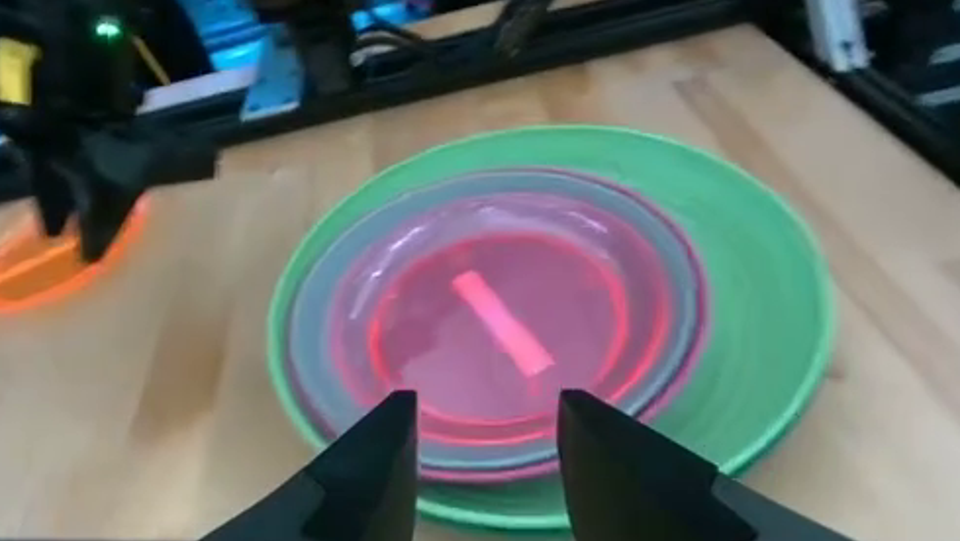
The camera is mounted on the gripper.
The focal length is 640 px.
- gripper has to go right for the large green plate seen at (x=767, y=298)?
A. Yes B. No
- A
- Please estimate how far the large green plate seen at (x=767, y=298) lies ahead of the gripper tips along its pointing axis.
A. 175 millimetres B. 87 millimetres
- A
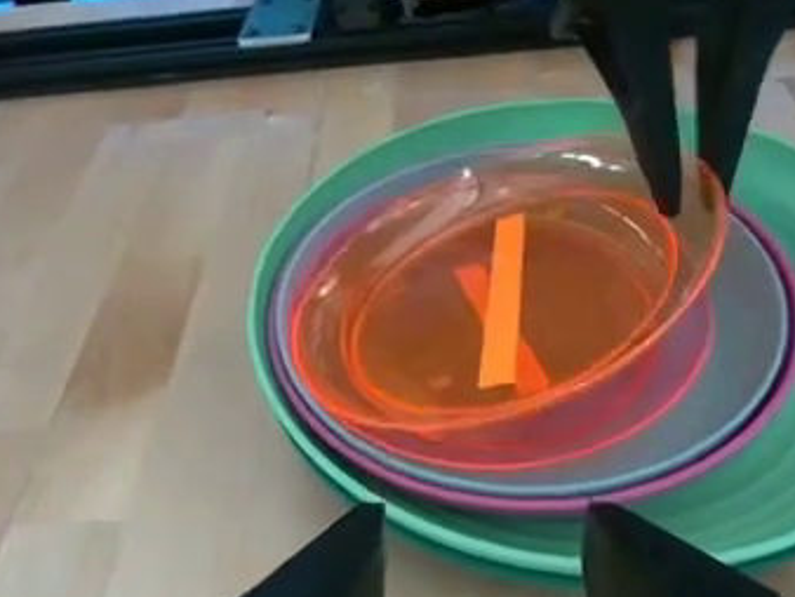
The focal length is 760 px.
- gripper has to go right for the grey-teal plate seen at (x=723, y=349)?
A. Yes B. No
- A
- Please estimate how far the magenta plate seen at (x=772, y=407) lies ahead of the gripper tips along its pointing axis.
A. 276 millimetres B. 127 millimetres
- B
